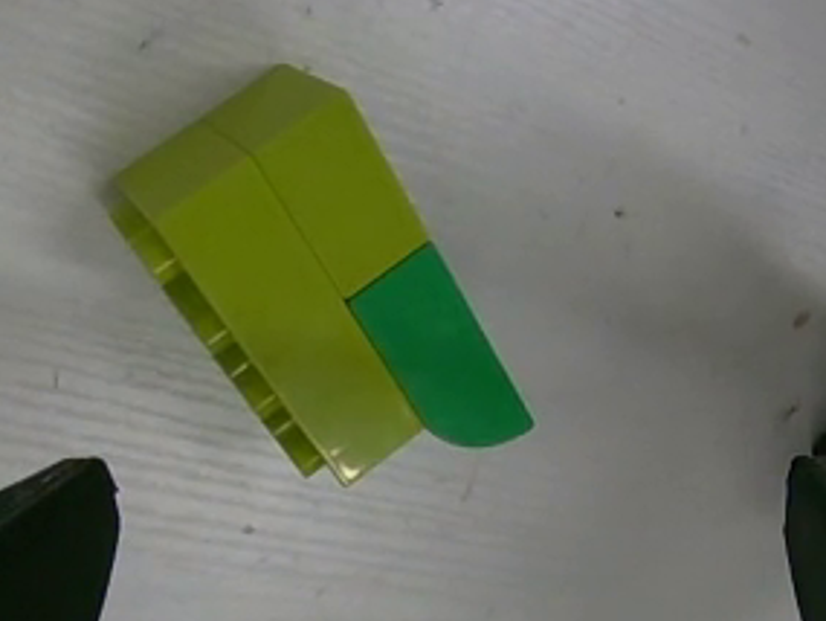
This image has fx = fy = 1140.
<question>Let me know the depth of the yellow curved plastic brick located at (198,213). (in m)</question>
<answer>0.181</answer>
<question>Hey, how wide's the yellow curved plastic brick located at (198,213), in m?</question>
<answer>0.023</answer>
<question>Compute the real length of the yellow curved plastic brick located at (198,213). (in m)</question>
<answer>0.068</answer>
